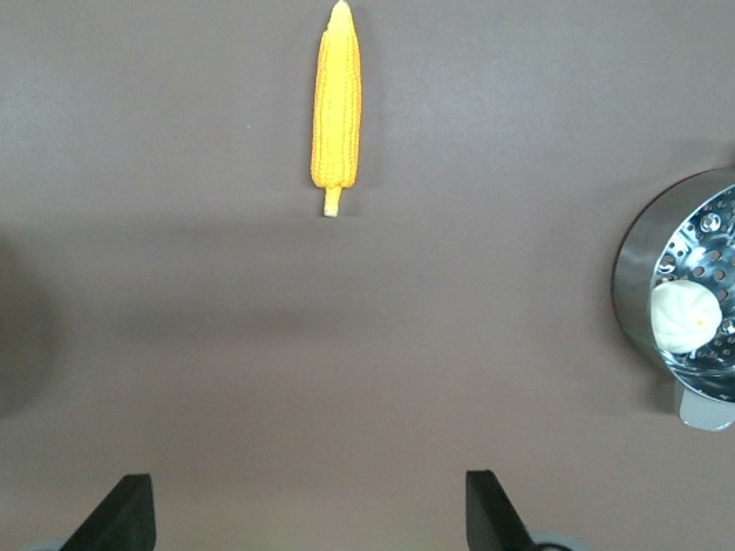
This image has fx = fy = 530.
the yellow corn cob at [335, 105] width across = 4 centimeters
the yellow corn cob at [335, 105] overall length = 21 centimeters
the yellow corn cob at [335, 105] z distance from camera = 52 centimeters
